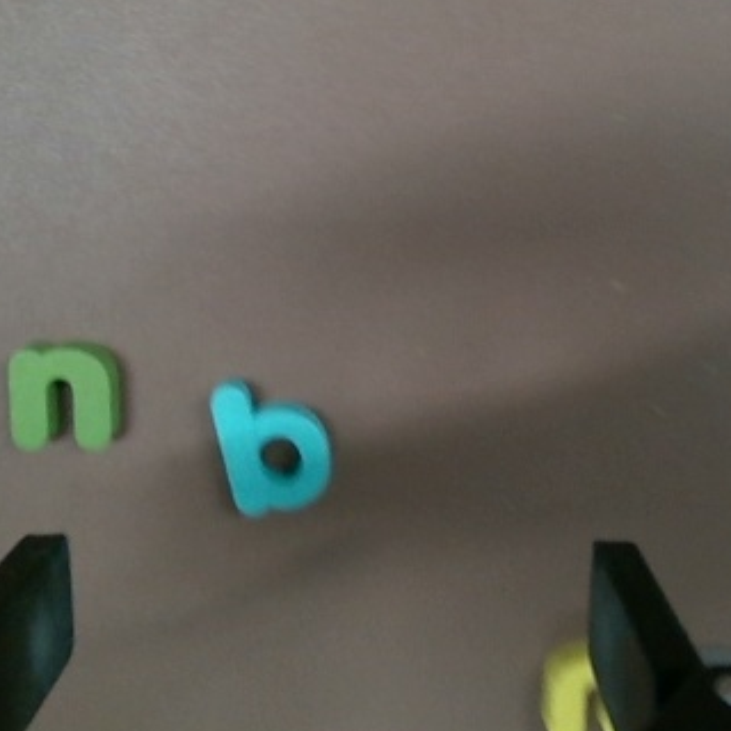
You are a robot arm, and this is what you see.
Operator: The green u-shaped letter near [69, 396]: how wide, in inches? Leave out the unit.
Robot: 1.0
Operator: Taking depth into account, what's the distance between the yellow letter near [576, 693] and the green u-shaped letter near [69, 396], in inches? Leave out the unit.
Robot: 5.7
